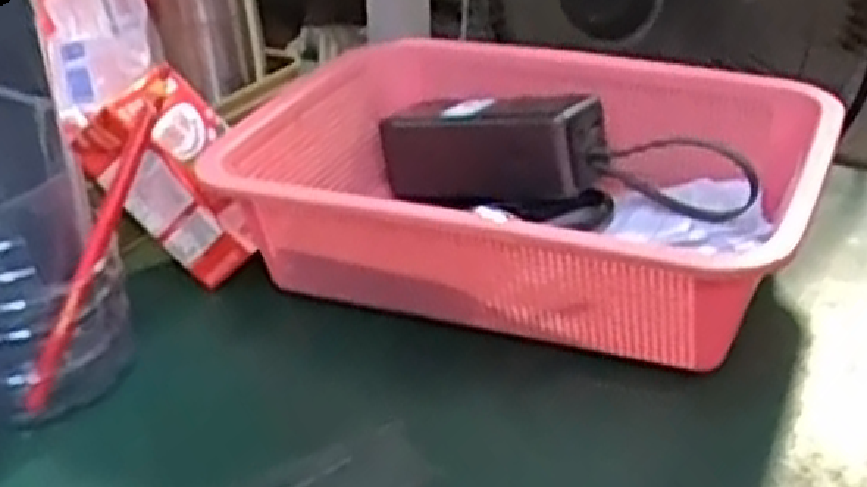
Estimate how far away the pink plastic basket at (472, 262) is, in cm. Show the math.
Endpoints: (212, 144), (802, 241)
True span ≈ 32.4 cm
Span in pixels = √((802 − 212)² + (241 − 144)²) = 598 px
Focal length ≈ 1160 px
Depth = focal length × true span / span in pixels = 1160 × 32.4 / 598 = 62.8 cm
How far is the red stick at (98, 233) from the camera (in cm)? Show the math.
Endpoints: (159, 81), (29, 415)
True span ≈ 16.5 cm
Span in pixels = √((159 − 29)² + (415 − 81)²) = 358 px
Depth = focal length × true span / span in pixels = 1160 × 16.5 / 358 = 53.5 cm
